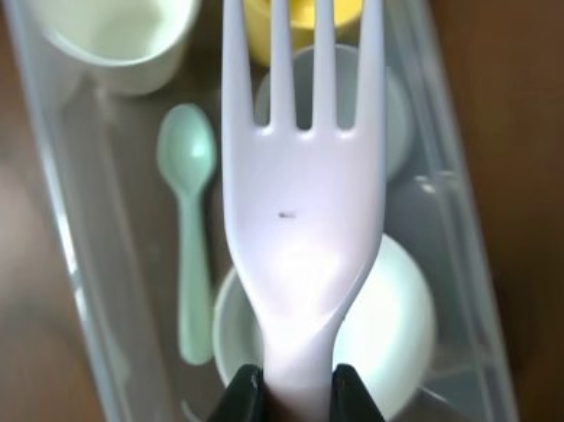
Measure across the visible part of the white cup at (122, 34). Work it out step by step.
True size ≈ 6.2 cm
Edges: (45, 34), (188, 34)
Size in pixels = 188 - 45 = 143 px
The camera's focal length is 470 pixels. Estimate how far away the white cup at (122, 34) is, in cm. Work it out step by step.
Depth = focal length * true size / size in pixels = 470 * 6.2 / 143 = 20.4 cm
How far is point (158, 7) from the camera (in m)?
0.214
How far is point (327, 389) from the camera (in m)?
0.086
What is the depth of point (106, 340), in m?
0.290
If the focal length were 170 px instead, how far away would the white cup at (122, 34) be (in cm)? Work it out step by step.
Depth = focal length * true size / size in pixels = 170 * 6.2 / 143 = 7.4 cm
